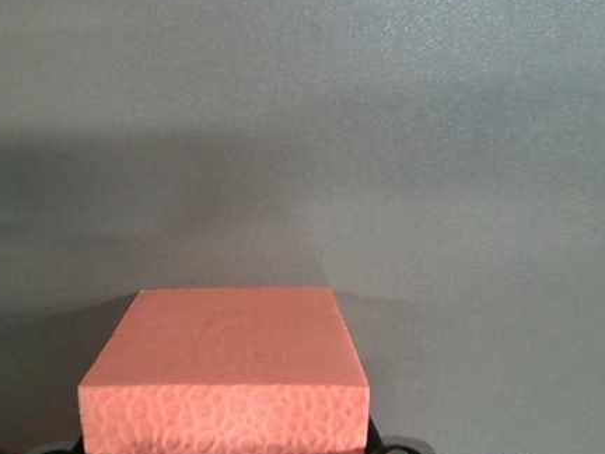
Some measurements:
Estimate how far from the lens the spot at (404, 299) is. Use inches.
6.7 in
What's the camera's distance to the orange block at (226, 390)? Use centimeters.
11.0 cm
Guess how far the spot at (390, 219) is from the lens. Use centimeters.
16.2 cm
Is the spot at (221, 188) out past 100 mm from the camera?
yes
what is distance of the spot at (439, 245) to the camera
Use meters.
0.166 m
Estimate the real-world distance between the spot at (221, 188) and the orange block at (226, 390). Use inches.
2.5 in
